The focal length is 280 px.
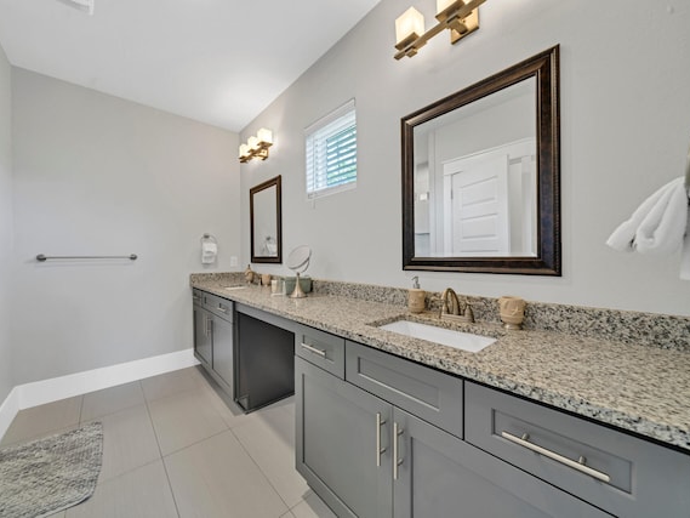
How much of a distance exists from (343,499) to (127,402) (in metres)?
2.05

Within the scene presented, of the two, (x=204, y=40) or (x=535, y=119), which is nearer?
(x=535, y=119)

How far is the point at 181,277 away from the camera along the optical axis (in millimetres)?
2934

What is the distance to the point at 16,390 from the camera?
213cm

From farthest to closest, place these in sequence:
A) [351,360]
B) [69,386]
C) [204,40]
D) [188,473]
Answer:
1. [69,386]
2. [204,40]
3. [188,473]
4. [351,360]

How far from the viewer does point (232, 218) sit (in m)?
3.27

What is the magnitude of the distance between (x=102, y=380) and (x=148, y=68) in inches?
103

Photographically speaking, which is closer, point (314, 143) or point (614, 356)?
point (614, 356)

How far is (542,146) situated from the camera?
1.07 m

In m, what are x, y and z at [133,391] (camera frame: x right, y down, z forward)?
(-1.80, 1.12, 2.42)

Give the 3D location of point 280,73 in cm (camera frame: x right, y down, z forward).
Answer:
(-52, -150, 229)

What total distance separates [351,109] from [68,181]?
241 cm

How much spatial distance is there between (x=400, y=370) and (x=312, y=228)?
155 cm

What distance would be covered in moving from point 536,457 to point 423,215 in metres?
1.08

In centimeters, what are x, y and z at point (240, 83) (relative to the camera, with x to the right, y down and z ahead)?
(-88, -149, 240)

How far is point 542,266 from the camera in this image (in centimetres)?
108

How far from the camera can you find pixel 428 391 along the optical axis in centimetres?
83

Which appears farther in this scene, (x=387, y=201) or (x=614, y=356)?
(x=387, y=201)

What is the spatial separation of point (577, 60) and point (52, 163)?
3.44m

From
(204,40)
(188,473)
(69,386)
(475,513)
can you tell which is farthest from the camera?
(69,386)

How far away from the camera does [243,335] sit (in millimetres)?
2023

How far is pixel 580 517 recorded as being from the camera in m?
0.57

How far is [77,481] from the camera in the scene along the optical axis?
1447 millimetres
